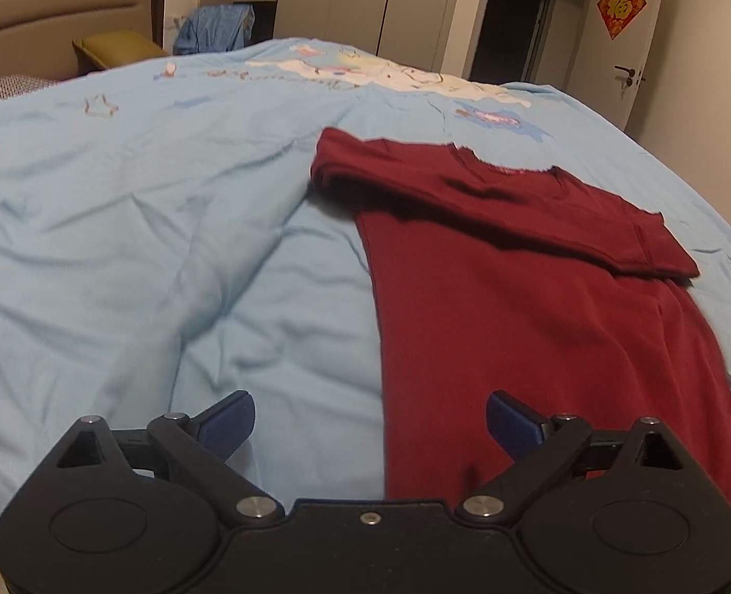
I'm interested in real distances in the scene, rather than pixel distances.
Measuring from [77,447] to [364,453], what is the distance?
4.98 inches

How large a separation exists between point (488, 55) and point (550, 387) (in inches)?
175.11

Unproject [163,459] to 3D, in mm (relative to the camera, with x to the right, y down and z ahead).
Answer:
(-50, 40, 80)

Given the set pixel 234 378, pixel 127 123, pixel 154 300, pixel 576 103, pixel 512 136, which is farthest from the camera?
pixel 576 103

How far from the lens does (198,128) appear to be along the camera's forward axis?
46.6 centimetres

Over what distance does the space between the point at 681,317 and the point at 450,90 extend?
1.078 metres

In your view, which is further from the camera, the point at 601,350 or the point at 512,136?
the point at 512,136

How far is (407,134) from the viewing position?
566 mm

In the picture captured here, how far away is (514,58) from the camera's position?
351.4 centimetres

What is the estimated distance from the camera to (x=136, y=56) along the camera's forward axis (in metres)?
1.202

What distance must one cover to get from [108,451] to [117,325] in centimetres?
14.0

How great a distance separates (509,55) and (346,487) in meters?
4.641

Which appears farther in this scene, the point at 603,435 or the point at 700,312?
the point at 700,312

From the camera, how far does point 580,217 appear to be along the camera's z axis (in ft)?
1.264

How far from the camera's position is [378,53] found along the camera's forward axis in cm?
247.8

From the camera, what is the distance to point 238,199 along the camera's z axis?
283mm

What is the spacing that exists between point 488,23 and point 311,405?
4510mm

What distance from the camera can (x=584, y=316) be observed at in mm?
245

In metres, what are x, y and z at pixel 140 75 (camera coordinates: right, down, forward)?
(-0.531, -0.521, 0.687)

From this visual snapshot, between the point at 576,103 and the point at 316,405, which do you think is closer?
the point at 316,405

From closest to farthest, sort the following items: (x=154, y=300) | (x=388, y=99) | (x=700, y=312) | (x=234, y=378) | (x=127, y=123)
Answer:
(x=234, y=378)
(x=154, y=300)
(x=700, y=312)
(x=127, y=123)
(x=388, y=99)

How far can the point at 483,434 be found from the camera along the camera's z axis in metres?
0.172

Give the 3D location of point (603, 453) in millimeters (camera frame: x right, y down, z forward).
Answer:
(61, 40, 80)
